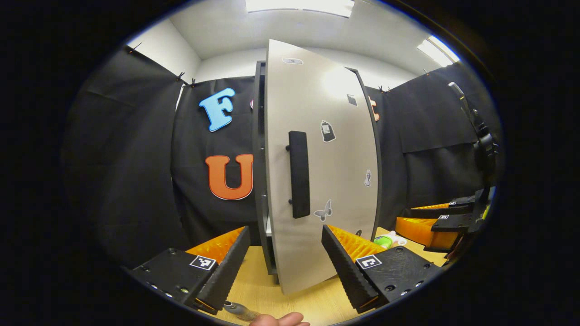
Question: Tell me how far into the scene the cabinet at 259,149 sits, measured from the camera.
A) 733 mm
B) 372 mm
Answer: B

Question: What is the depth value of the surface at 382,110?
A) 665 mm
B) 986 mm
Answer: B

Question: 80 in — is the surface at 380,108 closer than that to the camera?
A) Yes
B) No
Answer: A

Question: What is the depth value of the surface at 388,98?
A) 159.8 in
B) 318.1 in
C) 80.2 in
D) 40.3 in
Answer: D

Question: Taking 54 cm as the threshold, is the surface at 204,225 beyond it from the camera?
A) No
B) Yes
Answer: B

